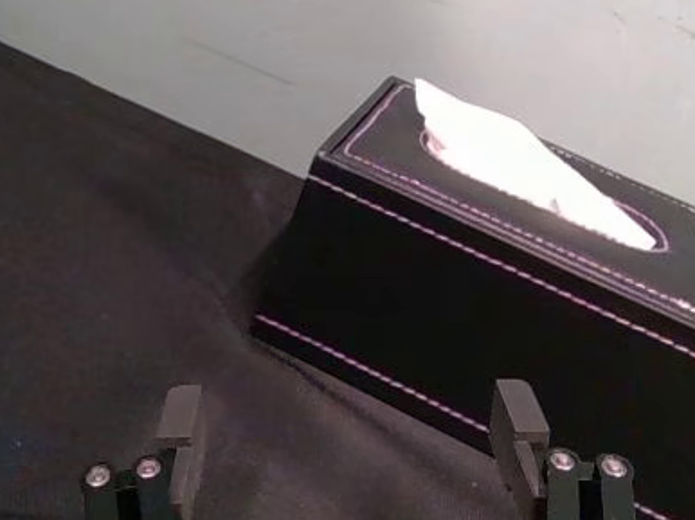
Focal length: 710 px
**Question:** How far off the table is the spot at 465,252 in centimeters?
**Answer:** Relative to the table, the height of the spot at 465,252 is 8.3 cm.

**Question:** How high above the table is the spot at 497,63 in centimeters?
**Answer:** Measured up from the table, the spot at 497,63 is at 5.2 cm.

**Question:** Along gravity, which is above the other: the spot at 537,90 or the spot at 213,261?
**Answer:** Of the spot at 537,90 and the spot at 213,261, the spot at 537,90 is higher.

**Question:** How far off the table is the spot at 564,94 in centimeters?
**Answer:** Measured up from the table, the spot at 564,94 is at 5.0 cm.

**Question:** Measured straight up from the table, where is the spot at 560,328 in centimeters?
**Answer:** The spot at 560,328 is 7.0 cm above the table.

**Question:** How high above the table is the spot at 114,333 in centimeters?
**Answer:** The spot at 114,333 is 0.0 cm above the table.

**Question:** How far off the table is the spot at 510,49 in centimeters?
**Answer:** The spot at 510,49 is 6.8 cm above the table.

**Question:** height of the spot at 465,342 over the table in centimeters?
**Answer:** Measured up from the table, the spot at 465,342 is at 4.6 cm.

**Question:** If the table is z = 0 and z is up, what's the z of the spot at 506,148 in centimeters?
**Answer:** The spot at 506,148 is 10.5 cm above the table.

